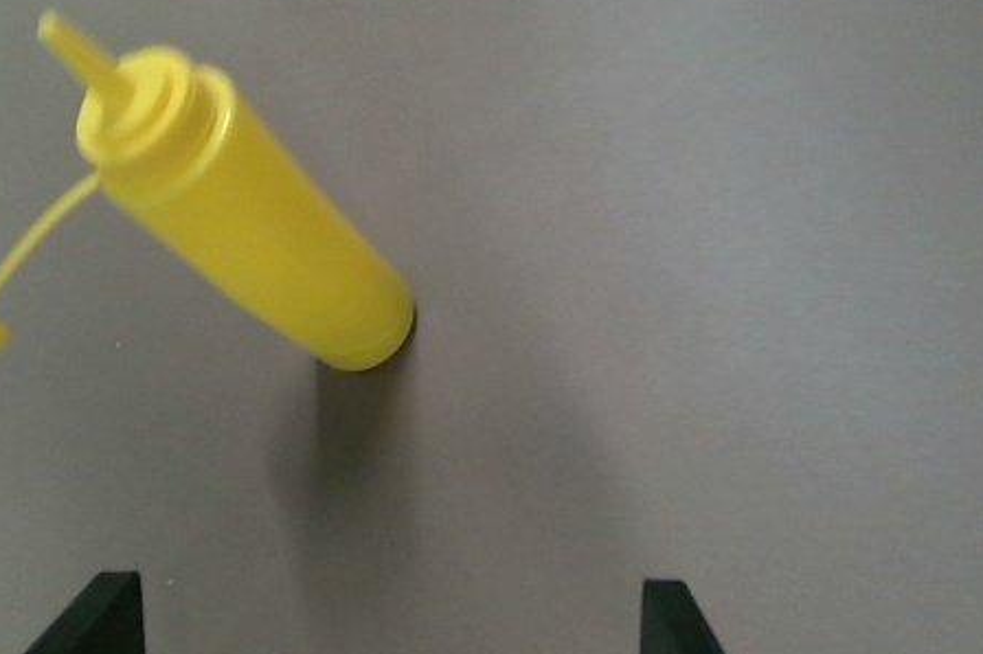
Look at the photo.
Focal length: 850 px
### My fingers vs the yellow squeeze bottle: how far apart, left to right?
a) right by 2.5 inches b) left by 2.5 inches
b) left by 2.5 inches

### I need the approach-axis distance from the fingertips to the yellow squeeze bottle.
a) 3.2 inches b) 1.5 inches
a) 3.2 inches

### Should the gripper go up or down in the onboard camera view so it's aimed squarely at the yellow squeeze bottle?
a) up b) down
a) up

